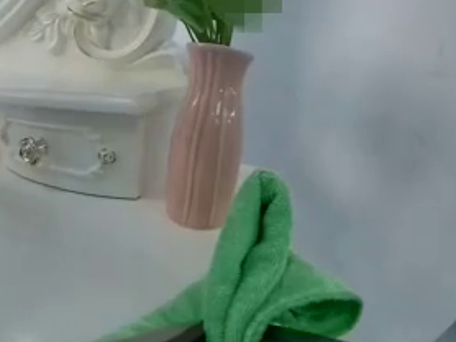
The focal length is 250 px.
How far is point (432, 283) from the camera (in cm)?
25.7
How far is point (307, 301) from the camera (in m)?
0.093
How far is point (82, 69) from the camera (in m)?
0.256
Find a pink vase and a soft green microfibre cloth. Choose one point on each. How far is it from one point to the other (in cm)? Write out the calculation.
Pink vase: pixel (207, 132), depth ≈ 15.6 cm
Soft green microfibre cloth: pixel (258, 285), depth ≈ 9.3 cm
Offset across the image ≈ 8.1 cm
Depth offset = 15.6 - 9.3 = 6.3 cm
Total distance = sqrt(offset across the image^2 + depth offset^2) = sqrt(8.1^2 + 6.3^2) = 10.3 cm
